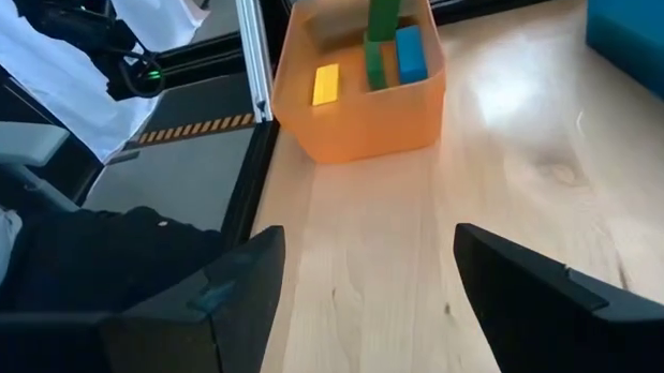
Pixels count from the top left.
Question: the surface at [234, 42] or the surface at [150, 124] nearer to camera
Answer: the surface at [234, 42]

Question: Which is more close to camera, the surface at [132, 86] or the surface at [642, 64]?
Answer: the surface at [642, 64]

Question: What is the depth value of the surface at [350, 347] in inches?
Answer: 8.2 inches

Question: In this picture, how far from the camera is the surface at [615, 123] in inches?
Answer: 9.1 inches

Question: How far into the scene is the surface at [363, 310], counting from the camera in inches?
Answer: 8.7 inches

Question: Kindly provide the distance between the surface at [350, 347] and the surface at [642, 64]. Answer in inches.
Answer: 10.7 inches

Question: How far from the surface at [150, 124] is the surface at [132, 86] in inches?
Answer: 71.7 inches

